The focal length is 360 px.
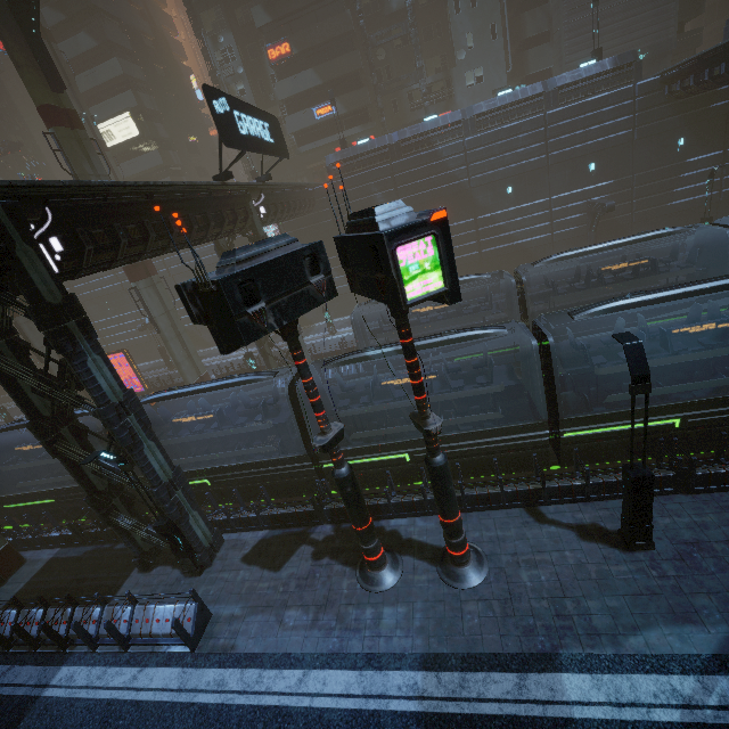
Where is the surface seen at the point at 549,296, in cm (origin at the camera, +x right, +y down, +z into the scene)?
(912, -334, 1795)

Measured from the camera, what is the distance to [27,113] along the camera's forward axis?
75.5 meters

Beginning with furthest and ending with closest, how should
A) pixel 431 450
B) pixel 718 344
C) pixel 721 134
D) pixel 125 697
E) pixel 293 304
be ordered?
1. pixel 721 134
2. pixel 718 344
3. pixel 125 697
4. pixel 431 450
5. pixel 293 304

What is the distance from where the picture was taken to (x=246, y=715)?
8469mm

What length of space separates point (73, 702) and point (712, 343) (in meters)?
20.3

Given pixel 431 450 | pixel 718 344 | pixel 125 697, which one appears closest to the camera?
pixel 431 450

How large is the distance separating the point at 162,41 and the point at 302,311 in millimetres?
62936

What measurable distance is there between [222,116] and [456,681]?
18.8m

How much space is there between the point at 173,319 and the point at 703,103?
4095 cm

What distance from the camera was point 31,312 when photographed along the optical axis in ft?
29.2

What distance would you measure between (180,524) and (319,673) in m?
6.23

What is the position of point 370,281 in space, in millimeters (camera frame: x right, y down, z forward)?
(116, -1534, 6770)

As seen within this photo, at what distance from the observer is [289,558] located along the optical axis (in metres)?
12.1

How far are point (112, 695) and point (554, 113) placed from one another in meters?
38.9

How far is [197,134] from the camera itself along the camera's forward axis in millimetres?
51750

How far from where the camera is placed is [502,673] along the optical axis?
7879 millimetres

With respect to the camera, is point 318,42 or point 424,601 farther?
point 318,42

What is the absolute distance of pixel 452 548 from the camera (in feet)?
31.9

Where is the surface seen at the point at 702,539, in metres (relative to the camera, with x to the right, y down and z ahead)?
(8.51, 4.41, 9.19)

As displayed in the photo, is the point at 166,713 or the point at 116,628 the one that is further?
the point at 116,628

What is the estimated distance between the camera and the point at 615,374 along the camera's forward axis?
12805mm

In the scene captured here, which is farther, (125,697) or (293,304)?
(125,697)

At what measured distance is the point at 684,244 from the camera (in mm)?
28734
